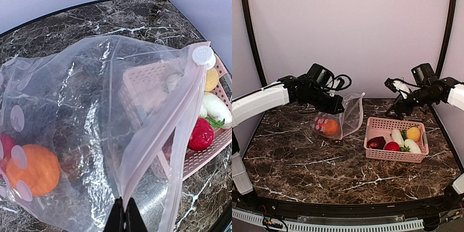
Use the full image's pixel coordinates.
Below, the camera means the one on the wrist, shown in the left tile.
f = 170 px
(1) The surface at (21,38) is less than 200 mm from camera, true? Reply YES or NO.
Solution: NO.
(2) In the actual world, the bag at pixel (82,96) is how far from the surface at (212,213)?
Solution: ~426 mm
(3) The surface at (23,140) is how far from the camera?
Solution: Approximately 269 mm.
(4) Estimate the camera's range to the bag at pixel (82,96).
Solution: Depth: 328 mm.
